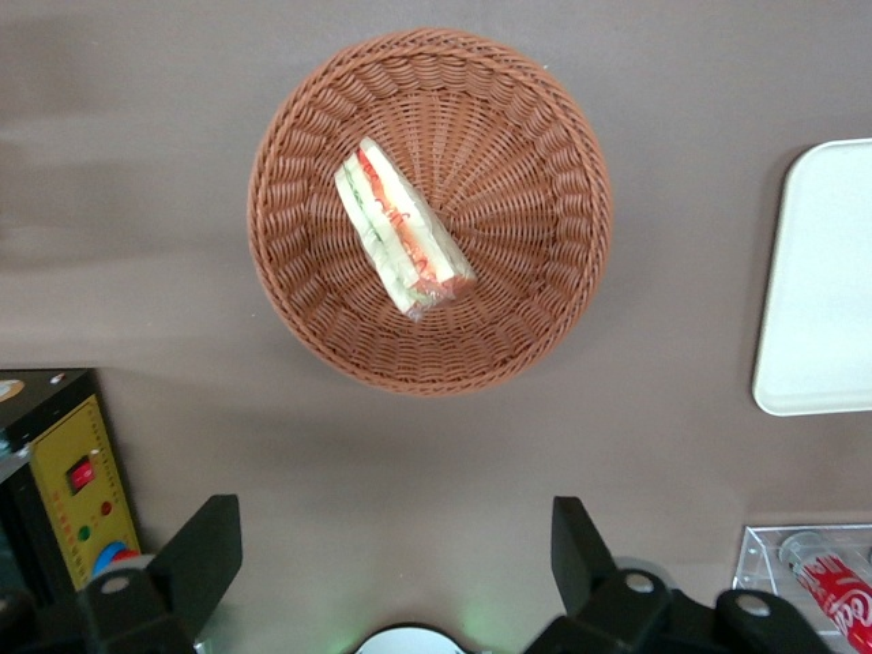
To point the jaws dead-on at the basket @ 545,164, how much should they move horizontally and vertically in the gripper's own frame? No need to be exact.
Right by 0.10 m and up by 0.15 m.
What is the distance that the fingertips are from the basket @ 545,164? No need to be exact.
0.36 m.
